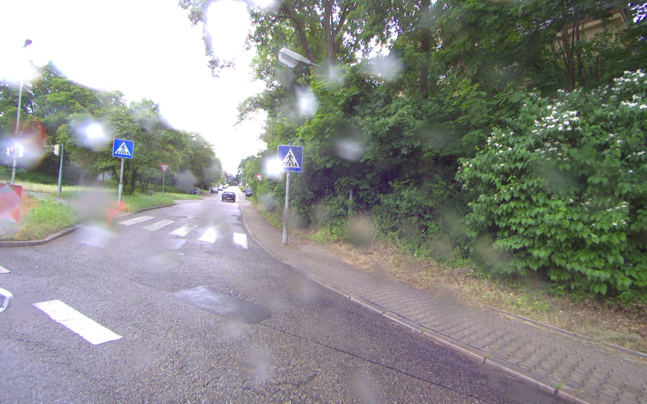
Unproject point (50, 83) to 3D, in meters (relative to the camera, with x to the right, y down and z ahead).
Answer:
(-32.45, -14.49, 39.23)

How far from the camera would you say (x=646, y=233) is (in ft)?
16.6

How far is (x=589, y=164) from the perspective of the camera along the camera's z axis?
5.01m

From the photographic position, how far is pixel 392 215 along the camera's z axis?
32.2 ft

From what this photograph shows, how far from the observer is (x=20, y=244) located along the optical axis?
21.4ft

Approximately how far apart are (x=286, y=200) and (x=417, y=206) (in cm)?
811

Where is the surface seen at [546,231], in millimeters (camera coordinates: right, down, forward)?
(3627, 324, 5447)

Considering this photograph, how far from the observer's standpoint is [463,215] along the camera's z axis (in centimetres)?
820

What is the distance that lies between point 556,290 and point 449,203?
3.29 metres

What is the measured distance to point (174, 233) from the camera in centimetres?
1111

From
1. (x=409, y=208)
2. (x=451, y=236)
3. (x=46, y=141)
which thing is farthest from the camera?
(x=46, y=141)

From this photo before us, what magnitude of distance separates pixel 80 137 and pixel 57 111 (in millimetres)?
28982

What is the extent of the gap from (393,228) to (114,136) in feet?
59.0

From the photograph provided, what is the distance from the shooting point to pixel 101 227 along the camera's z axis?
1038 centimetres

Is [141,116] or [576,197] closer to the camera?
[576,197]

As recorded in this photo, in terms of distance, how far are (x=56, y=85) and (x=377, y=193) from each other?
4369 centimetres

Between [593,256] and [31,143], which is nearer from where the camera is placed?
[593,256]

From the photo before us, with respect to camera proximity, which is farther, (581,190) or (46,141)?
(46,141)

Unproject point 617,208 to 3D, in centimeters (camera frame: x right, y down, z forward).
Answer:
(439, -3, 500)

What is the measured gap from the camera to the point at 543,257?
5.43m

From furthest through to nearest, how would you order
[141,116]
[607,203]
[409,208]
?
[141,116] > [409,208] > [607,203]

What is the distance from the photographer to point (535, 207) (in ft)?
18.7

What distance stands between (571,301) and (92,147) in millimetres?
23302
